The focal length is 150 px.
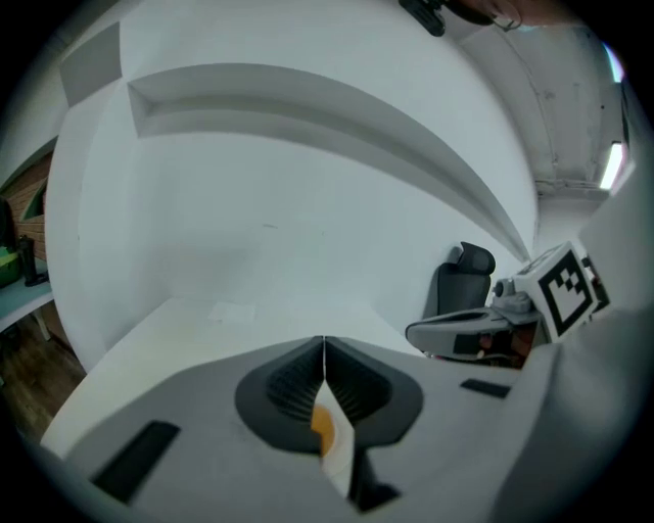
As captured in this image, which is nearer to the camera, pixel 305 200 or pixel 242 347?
pixel 242 347

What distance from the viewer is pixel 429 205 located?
618 millimetres

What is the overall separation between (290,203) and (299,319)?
37.1 centimetres

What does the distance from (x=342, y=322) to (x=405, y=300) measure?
38.7cm

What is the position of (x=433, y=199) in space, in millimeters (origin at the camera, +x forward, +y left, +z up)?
(618, -506, 292)

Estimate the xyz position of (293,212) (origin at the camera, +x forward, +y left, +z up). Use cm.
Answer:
(46.6, 10.4, 15.2)

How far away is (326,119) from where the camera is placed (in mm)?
414

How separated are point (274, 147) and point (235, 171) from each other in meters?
0.138

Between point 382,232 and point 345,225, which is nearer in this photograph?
point 345,225

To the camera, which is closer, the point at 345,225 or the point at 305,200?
the point at 305,200

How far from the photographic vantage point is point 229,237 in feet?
1.392

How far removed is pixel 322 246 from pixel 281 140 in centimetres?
37.1

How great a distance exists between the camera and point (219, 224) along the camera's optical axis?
1.332ft

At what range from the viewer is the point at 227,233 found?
0.420 metres

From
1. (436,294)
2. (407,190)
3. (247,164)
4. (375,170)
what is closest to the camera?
(247,164)

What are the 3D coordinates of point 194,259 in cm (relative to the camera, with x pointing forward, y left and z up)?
(40.2, 42.0, 0.4)

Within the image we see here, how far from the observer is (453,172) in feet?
1.839

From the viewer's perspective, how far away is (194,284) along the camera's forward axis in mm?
415

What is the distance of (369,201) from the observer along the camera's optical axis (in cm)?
52.9

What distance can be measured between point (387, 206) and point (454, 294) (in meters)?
0.642

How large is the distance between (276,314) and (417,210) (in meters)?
0.700

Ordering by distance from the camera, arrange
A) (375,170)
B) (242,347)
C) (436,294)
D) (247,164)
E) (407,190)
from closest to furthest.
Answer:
(242,347)
(247,164)
(375,170)
(407,190)
(436,294)

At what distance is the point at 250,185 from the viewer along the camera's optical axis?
16.08 inches
